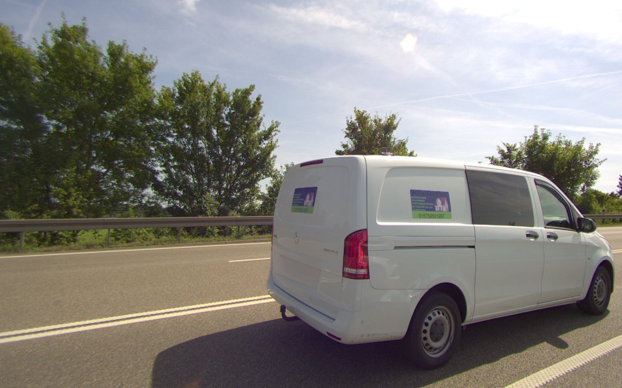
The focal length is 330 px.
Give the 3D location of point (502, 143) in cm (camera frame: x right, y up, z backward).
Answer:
(1602, 407, -2751)

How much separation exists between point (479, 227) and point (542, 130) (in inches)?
1171

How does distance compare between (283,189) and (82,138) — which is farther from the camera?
(82,138)

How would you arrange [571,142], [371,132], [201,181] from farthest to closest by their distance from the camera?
[571,142] → [371,132] → [201,181]

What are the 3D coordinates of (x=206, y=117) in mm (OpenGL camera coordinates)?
(-4628, 3277, -14915)

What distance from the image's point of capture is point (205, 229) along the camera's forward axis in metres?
2.05

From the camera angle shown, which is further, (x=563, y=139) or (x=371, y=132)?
(x=563, y=139)

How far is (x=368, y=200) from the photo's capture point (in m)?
2.69

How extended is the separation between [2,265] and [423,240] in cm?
852

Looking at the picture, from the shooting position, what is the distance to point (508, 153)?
1074 inches

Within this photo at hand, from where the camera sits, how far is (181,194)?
2.04 meters

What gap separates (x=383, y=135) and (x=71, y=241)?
15.2 metres

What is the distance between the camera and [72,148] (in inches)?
483

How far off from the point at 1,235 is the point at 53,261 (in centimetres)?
509

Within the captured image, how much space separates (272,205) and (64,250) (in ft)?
30.3

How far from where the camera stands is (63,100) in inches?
491

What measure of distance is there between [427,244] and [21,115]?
1441cm

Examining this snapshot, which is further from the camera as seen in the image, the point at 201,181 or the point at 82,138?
the point at 82,138

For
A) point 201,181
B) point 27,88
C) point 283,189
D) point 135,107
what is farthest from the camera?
point 135,107

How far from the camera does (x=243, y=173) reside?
7.37ft

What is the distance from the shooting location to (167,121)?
49.0 ft

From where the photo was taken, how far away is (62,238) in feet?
37.4

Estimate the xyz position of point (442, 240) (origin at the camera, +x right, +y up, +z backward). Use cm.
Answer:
(118, -41, -298)
